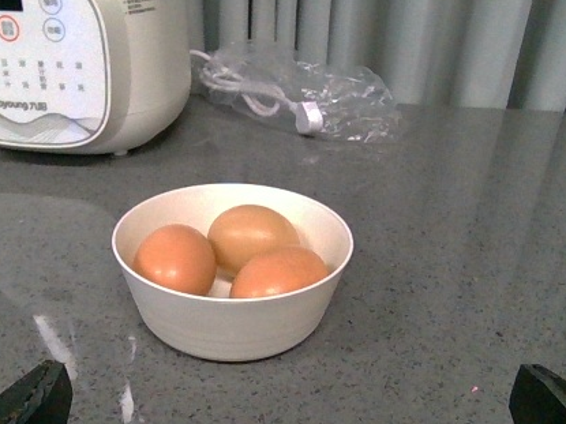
To head to the egg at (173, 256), should the bowl at (213, 327) move down or up in the image?
up
Looking at the gripper camera image, is the bowl at (213, 327) wider than 19 cm? Answer yes or no.
no
